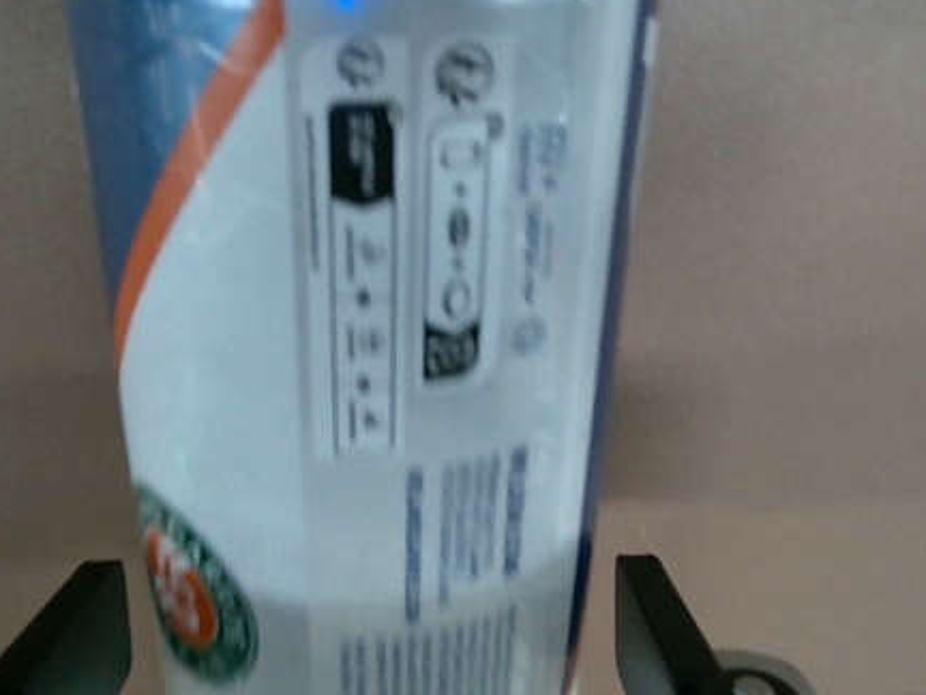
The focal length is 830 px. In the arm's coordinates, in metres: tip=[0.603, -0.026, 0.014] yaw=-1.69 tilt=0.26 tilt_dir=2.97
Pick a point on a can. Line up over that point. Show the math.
Can: at (363, 3)
Spot straight below the gripper: (377, 516)
Offset right in the picture ≈ 0.006 m
Offset up in the picture ≈ 0.110 m
Picture right, in the arm's axes = (cos(yaw), sin(yaw)) = (cos(-1.69), sin(-1.69)) = (-0.119, -0.993)
Picture up, in the arm's axes = (-sin(yaw), cos(yaw)) = (0.993, -0.119)
Move = offset right × picture right + offset up × picture up = 0.006 × (-0.119, -0.993) + 0.110 × (0.993, -0.119) = (0.109, -0.019) m
New position = tip + move = (0.603, -0.026) + (0.109, -0.019) = (0.712, -0.045) m
Distance to move = √(0.109² + (-0.019)²) = 0.111 m
Lined up already (within 0.02 m)? 0.111 ≥ 0.02, so no
